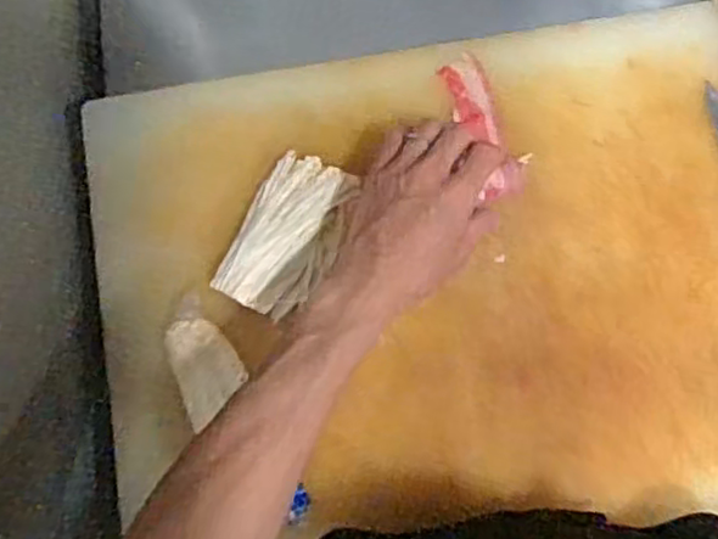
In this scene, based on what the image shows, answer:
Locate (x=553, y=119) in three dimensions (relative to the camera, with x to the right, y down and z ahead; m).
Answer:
(0.154, -0.118, 0.620)

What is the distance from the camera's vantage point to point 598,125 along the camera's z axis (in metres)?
0.616

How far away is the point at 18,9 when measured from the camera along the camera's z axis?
64.7 centimetres

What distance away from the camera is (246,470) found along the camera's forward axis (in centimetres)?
45.7

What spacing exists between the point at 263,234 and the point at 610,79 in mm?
296

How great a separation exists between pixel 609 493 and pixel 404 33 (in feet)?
1.668

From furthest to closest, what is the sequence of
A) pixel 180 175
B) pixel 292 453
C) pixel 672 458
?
pixel 180 175 > pixel 672 458 > pixel 292 453

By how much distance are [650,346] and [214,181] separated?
369 millimetres

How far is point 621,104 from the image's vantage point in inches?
24.06

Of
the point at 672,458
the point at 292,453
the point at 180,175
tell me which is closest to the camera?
the point at 292,453

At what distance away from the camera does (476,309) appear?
62.8cm

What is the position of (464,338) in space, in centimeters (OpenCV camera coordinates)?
(8.3, 5.4, 63.0)

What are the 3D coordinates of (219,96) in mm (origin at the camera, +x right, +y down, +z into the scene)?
(-112, -140, 653)

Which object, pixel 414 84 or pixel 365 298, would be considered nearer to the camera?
pixel 365 298

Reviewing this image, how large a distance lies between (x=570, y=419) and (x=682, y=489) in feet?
0.312

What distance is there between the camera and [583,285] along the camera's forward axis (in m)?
0.621

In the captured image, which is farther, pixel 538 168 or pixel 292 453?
pixel 538 168

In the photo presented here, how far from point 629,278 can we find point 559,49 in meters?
0.189

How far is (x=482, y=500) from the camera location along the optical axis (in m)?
0.630

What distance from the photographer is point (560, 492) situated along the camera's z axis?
0.614 metres

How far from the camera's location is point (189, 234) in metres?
0.663
